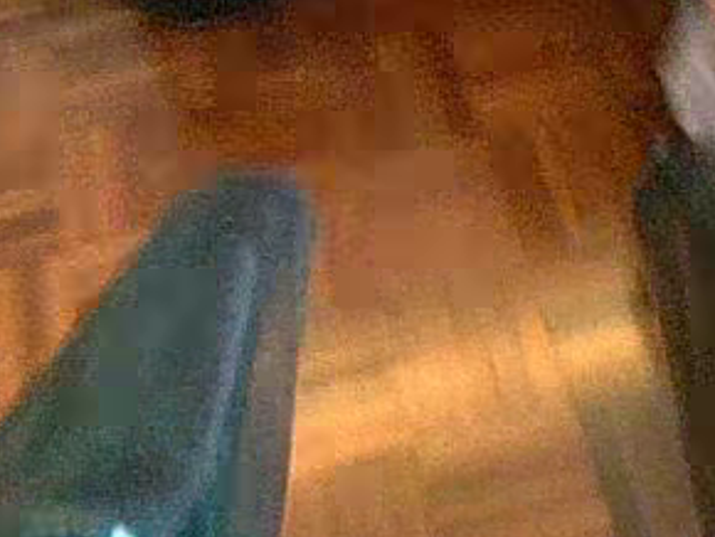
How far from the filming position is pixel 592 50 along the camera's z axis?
0.908 m

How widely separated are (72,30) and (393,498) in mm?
586

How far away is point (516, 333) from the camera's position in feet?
2.693

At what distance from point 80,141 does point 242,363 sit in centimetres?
94.8

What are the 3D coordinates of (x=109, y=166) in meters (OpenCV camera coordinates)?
(-0.235, -0.098, 0.954)

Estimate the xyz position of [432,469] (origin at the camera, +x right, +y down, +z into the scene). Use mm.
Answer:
(60, 160, 794)

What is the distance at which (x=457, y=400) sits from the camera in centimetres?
81.1

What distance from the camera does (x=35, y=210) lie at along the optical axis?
0.949 meters

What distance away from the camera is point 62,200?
0.947 m

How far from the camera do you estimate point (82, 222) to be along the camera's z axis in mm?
934

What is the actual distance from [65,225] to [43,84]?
16.7cm

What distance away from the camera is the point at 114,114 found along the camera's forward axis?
977 mm

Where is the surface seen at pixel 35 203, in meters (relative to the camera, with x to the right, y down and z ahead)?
(-0.301, -0.062, 0.952)

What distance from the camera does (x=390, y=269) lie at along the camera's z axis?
2.825 ft

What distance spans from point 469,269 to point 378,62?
0.773 feet

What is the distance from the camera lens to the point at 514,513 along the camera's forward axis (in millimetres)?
771

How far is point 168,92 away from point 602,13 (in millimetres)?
429

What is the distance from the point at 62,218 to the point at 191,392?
91.6 centimetres
